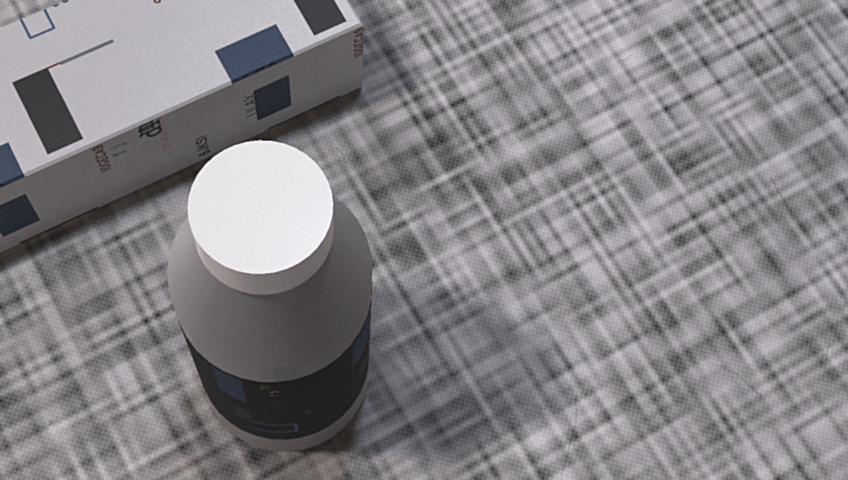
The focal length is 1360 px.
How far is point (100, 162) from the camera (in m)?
0.39
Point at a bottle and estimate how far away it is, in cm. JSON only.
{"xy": [273, 296], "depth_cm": 29.3}
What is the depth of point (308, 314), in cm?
30.1
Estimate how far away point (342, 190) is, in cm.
42.0
